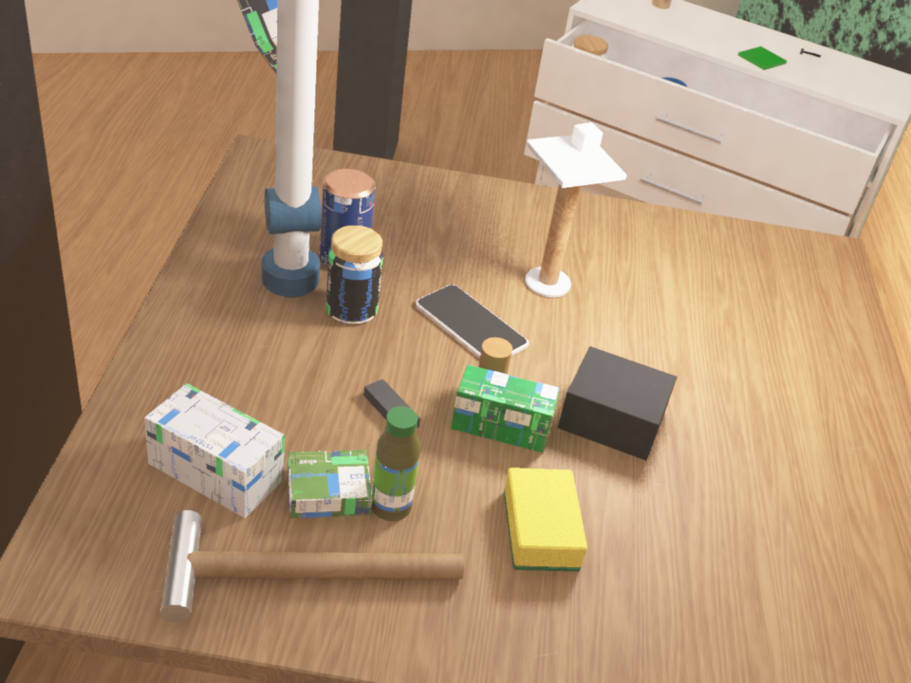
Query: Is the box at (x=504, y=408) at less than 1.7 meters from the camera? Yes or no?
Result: Yes
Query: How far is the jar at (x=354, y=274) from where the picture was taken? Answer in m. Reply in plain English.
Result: I'd estimate 1.28 meters.
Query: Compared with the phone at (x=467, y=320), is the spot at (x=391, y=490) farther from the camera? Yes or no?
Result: No
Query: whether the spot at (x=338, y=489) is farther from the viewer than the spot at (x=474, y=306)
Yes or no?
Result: No
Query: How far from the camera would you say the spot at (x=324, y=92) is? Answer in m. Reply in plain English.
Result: Maybe 3.74 meters.
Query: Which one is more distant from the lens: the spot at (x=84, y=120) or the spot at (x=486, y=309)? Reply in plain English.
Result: The spot at (x=84, y=120), I'd say.
